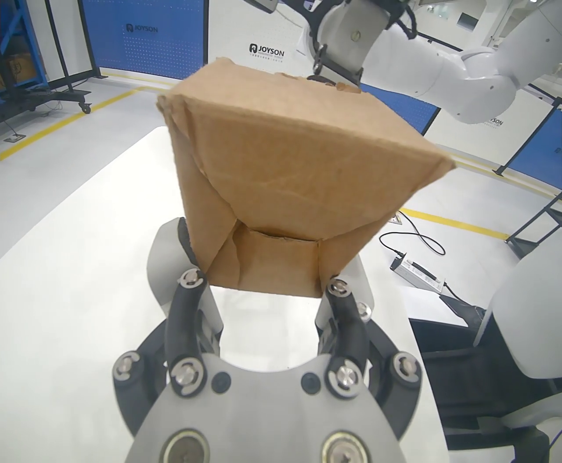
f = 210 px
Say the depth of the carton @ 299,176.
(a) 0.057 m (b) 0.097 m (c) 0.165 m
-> a
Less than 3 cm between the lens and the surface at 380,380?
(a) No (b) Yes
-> a
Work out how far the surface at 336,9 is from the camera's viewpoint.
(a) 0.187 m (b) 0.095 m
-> a
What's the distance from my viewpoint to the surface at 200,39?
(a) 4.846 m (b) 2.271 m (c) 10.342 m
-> b
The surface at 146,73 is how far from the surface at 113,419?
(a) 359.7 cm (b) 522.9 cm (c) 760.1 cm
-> a
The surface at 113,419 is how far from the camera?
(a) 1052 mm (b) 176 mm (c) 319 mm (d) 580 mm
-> b
